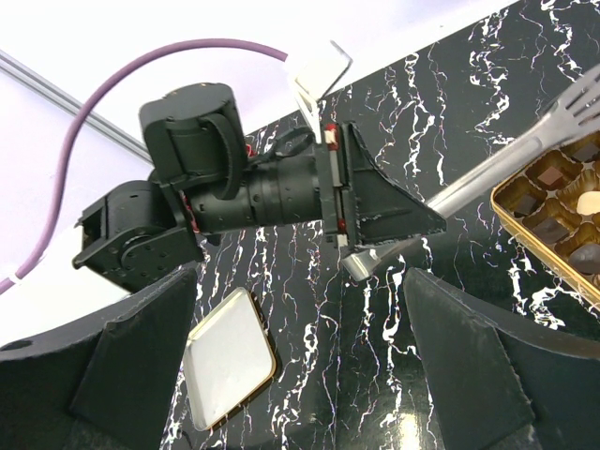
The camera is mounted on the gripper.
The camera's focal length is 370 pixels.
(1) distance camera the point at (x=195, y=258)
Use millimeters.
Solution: 295 millimeters
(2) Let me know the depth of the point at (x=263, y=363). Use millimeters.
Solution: 585 millimeters
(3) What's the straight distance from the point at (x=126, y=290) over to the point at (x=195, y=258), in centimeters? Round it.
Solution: 6 centimeters
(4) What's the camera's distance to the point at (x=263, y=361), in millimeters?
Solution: 587 millimeters
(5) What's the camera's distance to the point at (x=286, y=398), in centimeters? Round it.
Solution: 53 centimeters
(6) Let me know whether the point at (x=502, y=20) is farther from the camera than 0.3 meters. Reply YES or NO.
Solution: YES
